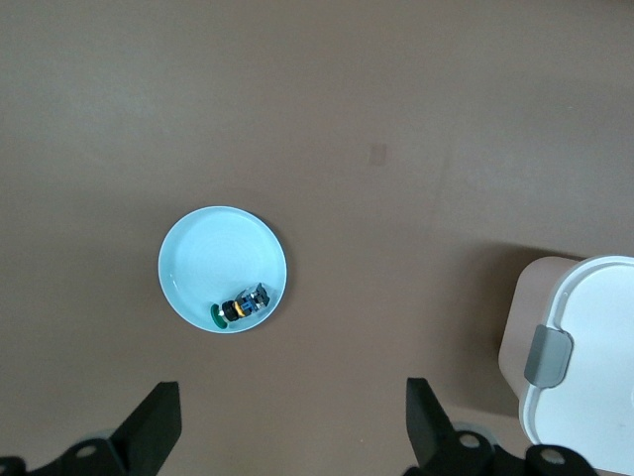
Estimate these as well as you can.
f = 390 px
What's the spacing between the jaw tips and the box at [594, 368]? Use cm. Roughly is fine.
39 cm

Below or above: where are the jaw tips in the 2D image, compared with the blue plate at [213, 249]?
below

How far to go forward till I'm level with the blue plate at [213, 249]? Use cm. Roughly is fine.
40 cm

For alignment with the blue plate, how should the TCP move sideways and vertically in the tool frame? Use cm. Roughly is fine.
15 cm left, 2 cm up

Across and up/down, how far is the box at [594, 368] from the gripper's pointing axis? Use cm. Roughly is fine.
30 cm right, 9 cm down

